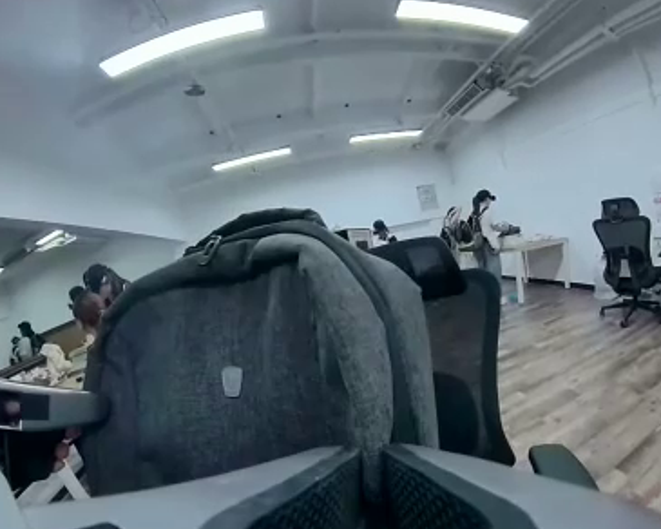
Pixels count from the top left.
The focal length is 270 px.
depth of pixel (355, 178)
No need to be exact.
19 feet.

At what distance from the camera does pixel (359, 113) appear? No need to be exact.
16 feet.

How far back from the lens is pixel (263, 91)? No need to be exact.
12 feet.

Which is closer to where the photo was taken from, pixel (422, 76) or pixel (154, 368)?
Pixel (154, 368).

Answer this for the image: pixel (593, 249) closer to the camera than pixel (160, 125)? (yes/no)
Yes.

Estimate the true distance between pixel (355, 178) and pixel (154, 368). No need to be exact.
20 feet.

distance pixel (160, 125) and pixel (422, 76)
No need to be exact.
13 feet.

